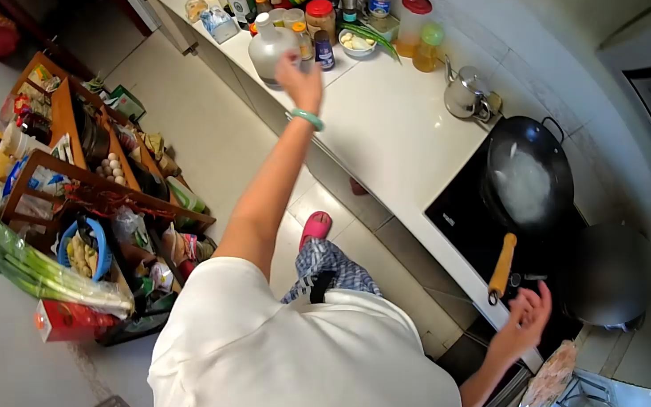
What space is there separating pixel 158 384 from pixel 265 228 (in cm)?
27.7

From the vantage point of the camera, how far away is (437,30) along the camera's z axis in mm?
642

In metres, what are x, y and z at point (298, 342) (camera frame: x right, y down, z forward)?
(-0.020, 0.113, 0.200)

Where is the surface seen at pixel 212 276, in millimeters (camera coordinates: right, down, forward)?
(-103, 68, 231)

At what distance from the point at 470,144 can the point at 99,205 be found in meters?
1.167

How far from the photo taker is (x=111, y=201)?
66.7 cm

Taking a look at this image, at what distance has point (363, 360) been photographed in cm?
22.4

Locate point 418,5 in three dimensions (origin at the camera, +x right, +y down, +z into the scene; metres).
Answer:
(0.278, -0.558, 0.599)

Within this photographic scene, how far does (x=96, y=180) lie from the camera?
2.000 feet

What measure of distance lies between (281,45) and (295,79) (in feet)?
1.028

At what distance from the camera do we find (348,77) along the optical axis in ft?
2.605

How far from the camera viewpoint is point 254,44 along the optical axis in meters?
0.661

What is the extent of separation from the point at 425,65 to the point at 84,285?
48.60 inches

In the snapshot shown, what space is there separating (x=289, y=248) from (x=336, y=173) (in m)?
0.477

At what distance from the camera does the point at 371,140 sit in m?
0.759

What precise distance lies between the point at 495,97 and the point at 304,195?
3.622 feet

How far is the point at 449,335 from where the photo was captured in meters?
1.344

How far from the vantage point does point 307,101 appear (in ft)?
1.488
